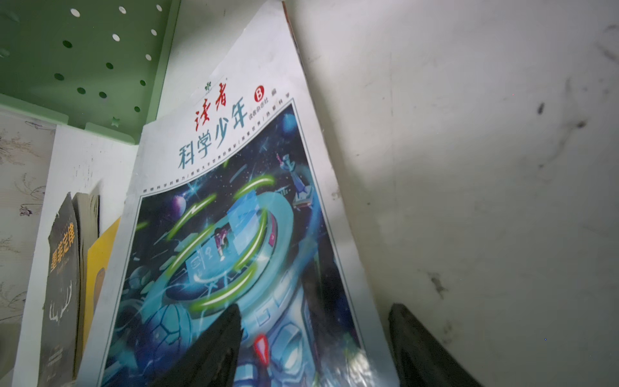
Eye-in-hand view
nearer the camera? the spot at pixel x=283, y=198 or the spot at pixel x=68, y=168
spot at pixel x=283, y=198
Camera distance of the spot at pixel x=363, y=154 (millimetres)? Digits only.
111
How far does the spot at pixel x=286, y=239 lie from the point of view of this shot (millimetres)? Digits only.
123
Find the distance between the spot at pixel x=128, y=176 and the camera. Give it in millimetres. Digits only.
264
